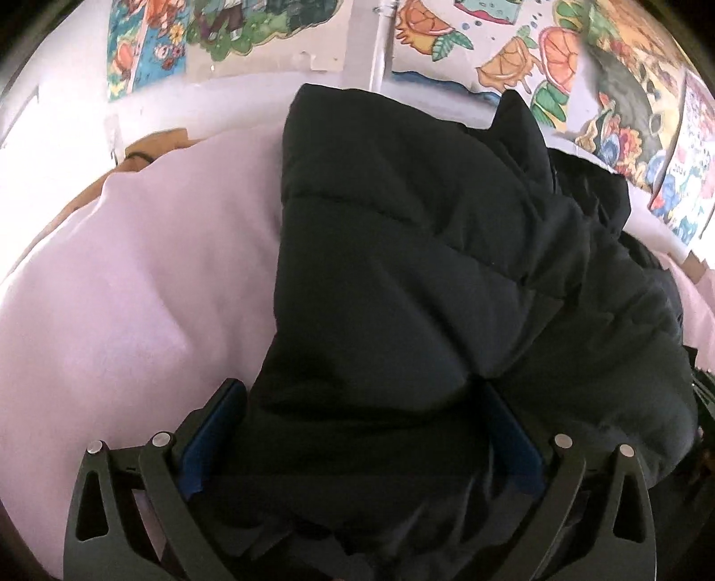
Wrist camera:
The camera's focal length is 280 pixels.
At what distance from the camera does pixel (155, 266) appear?
around 0.103 m
Find the distance between pixel (160, 258) and pixel (178, 141).
around 0.336 m
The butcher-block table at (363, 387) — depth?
not visible
